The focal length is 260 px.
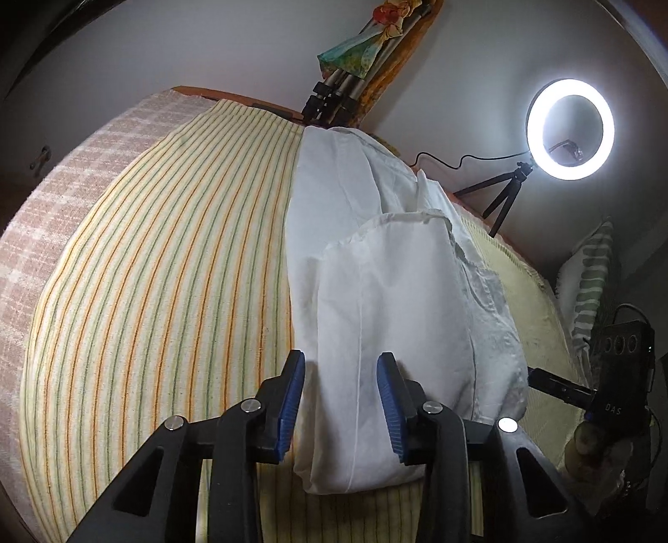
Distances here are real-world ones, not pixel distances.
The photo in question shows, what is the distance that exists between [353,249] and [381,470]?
121 millimetres

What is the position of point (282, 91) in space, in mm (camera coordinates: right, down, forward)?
(-92, -321, 374)

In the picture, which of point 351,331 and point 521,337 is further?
point 521,337

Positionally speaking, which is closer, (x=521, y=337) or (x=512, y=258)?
(x=521, y=337)

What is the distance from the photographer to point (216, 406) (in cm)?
11.1

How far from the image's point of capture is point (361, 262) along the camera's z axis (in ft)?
0.483

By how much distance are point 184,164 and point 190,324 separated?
162mm

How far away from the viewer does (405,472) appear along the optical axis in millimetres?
90

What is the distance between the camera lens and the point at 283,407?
0.075m

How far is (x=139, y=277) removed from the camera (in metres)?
0.129

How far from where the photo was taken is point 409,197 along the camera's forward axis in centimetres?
31.6

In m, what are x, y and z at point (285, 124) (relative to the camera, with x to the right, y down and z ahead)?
(-0.070, -0.213, 0.326)

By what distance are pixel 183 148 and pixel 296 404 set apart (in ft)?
0.852

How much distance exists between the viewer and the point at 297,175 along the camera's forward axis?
249mm

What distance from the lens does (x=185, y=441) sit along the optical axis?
55 mm

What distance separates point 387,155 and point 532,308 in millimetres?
427

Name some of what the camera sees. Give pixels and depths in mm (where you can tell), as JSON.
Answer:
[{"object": "white shirt", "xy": [376, 292], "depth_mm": 135}, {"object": "ring light", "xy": [570, 129]}, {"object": "striped bedspread", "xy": [144, 271], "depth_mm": 132}]

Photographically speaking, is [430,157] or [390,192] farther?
[430,157]
